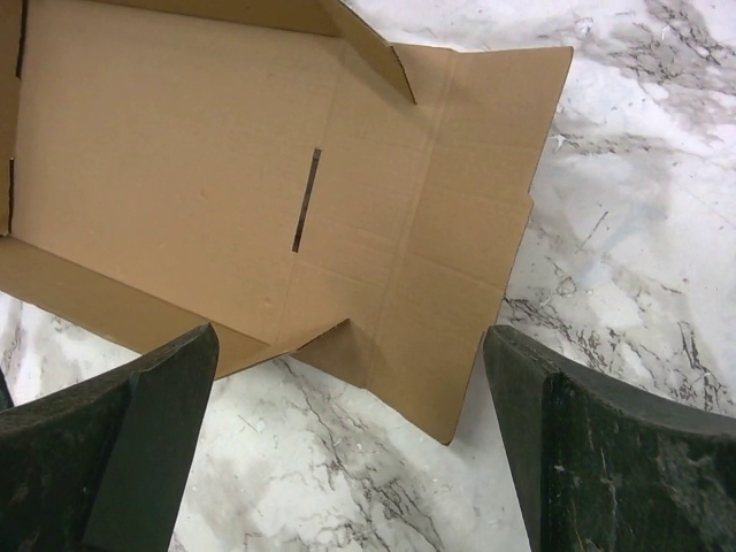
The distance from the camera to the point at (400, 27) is 30.0 cm.
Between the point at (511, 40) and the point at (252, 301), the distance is 22.0 cm.
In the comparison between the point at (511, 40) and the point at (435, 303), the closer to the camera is the point at (435, 303).
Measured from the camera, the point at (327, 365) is 25.6 cm away.
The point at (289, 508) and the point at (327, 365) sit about 8.1 cm from each other.
